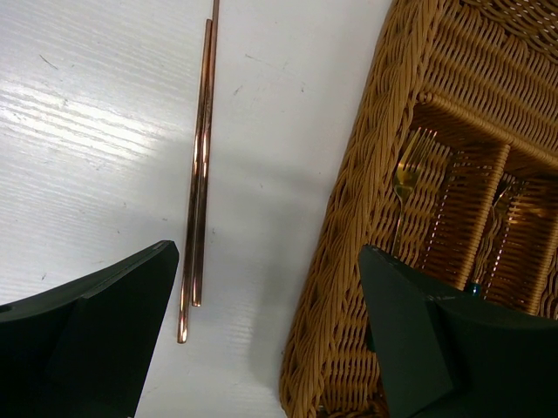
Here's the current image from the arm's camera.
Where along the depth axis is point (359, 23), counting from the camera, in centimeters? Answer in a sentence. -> In this image, the depth of point (359, 23) is roughly 26.5 centimeters.
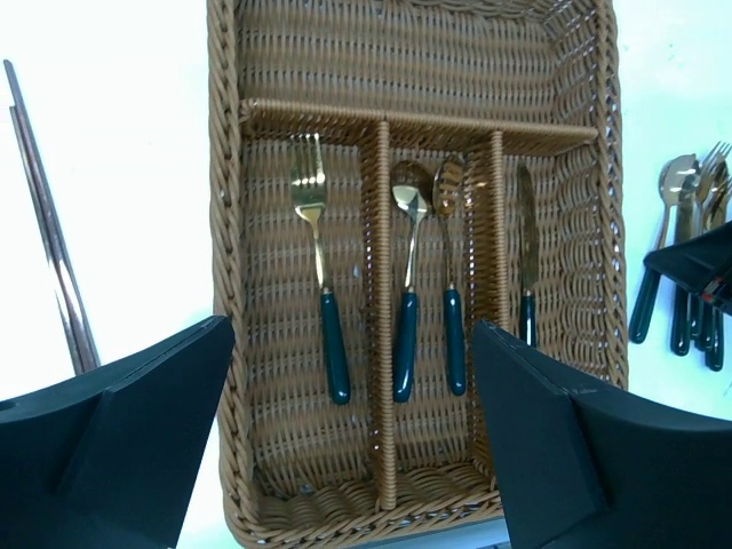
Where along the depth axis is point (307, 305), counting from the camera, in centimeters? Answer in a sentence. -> In this image, the depth of point (307, 305) is roughly 32.4 centimeters.
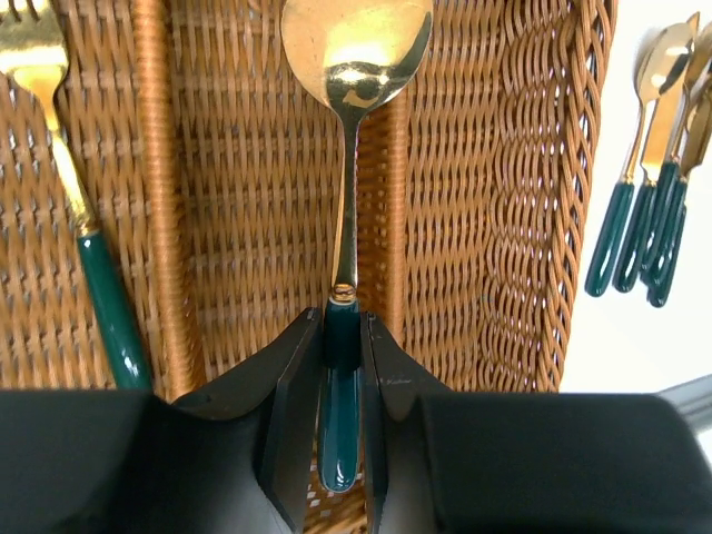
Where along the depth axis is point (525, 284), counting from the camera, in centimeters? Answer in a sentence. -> In this image, the depth of point (525, 284) is roughly 24.0 centimeters.
